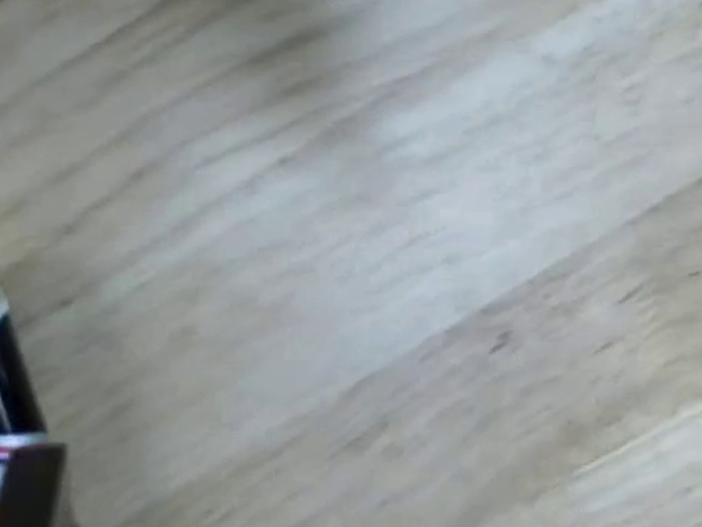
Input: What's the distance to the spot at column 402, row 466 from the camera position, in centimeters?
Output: 26 cm
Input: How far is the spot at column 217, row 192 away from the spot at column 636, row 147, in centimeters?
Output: 8 cm
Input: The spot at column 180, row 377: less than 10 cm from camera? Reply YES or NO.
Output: NO
